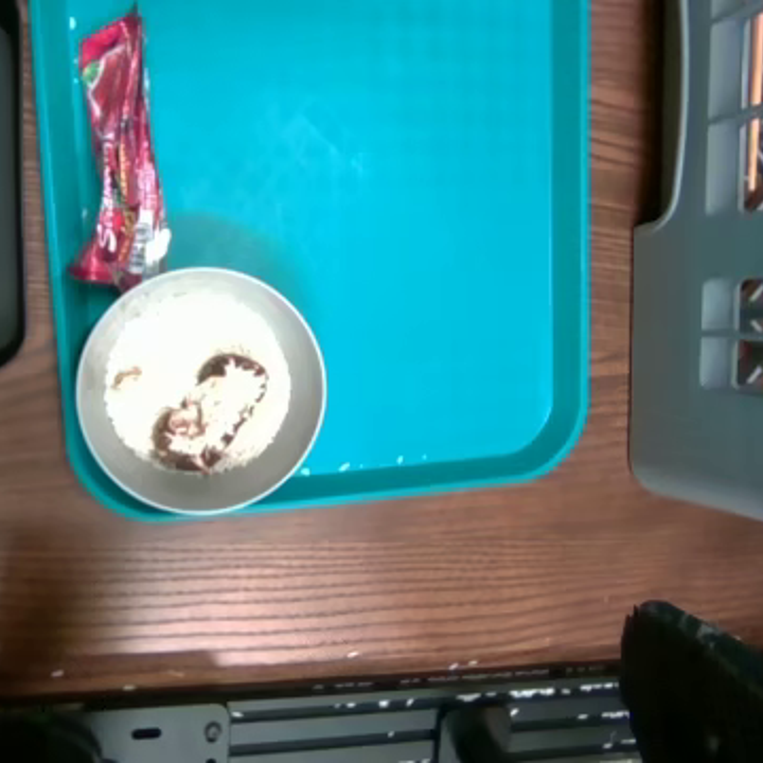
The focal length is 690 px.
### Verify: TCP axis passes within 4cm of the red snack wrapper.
no

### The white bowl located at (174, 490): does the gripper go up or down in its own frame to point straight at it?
down

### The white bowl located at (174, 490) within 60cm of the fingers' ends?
yes

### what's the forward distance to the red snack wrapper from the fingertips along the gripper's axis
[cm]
25.0cm

